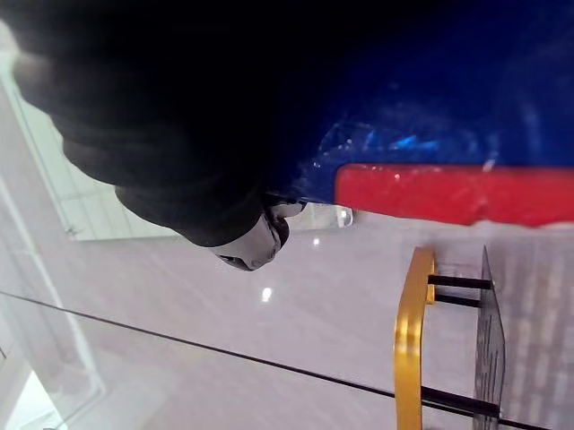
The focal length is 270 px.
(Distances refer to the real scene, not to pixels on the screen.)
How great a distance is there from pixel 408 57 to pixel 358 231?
226 mm

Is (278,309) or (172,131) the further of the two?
(278,309)

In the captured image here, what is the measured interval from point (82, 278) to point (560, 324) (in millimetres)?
761

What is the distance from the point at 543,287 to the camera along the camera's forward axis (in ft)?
0.688

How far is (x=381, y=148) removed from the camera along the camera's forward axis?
0.065 m

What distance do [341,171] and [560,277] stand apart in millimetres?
244

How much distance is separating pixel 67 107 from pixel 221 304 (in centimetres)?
38.4

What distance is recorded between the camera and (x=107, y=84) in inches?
1.73

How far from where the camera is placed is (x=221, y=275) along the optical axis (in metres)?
0.380

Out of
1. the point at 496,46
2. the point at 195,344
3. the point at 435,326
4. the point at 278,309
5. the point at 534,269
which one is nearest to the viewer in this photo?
the point at 496,46

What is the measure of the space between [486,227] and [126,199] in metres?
0.251

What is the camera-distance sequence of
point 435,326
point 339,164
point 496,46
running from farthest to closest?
point 435,326 > point 339,164 > point 496,46

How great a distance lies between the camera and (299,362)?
373mm

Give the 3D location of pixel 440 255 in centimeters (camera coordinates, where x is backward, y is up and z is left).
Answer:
(-23.7, -2.6, -14.1)

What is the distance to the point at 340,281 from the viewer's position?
29.6 cm

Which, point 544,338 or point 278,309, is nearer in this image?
point 544,338

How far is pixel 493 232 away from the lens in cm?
21.3

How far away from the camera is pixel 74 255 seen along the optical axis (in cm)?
57.1

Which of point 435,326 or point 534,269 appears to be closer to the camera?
point 534,269

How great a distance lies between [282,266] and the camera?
1.069 feet

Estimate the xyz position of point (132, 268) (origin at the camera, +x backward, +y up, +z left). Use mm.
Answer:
(-481, -75, 262)

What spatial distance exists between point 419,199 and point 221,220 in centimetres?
4.9

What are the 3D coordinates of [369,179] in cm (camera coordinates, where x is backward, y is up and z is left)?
(-6.6, 1.1, -2.2)
